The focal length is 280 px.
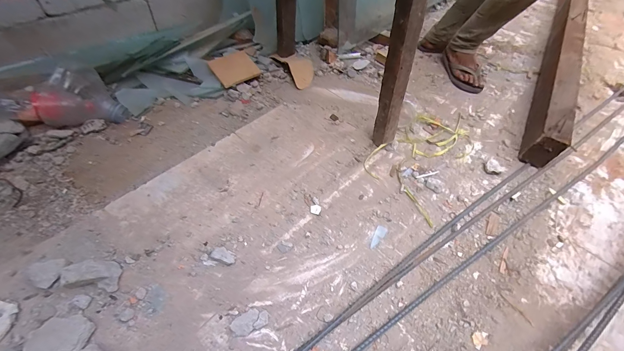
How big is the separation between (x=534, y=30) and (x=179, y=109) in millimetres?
1888

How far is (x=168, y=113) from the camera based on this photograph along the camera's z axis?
0.94 metres

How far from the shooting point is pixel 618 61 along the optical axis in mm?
1444

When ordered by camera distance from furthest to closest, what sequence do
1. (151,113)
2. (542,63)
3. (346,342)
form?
1. (542,63)
2. (151,113)
3. (346,342)

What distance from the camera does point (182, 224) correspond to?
68.7cm

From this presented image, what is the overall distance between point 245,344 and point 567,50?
1.44m

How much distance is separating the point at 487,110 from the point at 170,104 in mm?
1167

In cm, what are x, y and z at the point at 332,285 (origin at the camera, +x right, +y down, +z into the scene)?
(4.6, 24.5, 62.4)

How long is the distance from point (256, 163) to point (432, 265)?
0.54 metres

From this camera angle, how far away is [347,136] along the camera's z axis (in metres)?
0.92

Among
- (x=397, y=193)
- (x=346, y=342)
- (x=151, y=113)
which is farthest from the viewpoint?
(x=151, y=113)

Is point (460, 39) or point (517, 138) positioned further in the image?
point (460, 39)

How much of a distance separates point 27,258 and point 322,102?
2.938 feet

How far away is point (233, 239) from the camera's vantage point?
66.5 cm

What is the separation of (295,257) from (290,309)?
114 mm

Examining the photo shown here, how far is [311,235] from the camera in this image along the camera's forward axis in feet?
2.29

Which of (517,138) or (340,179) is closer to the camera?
(340,179)

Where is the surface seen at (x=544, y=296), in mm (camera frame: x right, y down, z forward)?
(544, 284, 656)

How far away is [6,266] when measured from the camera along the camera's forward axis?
0.60 metres

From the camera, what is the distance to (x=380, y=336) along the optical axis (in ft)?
1.87

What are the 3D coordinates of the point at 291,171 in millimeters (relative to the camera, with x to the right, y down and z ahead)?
(-59, -11, 815)

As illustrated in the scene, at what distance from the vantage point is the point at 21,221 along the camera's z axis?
2.186ft

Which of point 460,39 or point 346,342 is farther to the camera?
point 460,39
